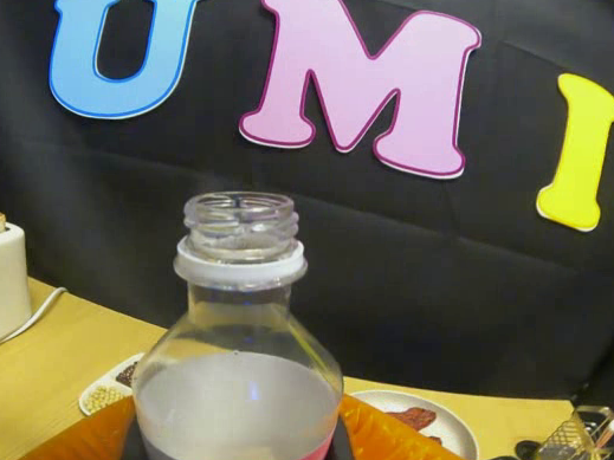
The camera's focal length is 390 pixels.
distant one of pixel column 257, row 259, pixel column 65, row 161: pixel column 65, row 161
farther target (pixel column 250, row 83, pixel column 117, row 306): pixel column 117, row 306
pixel column 315, row 34 camera depth: 19.6 inches
straight-line distance pixel column 65, row 161 to pixel column 315, row 34: 18.7 inches
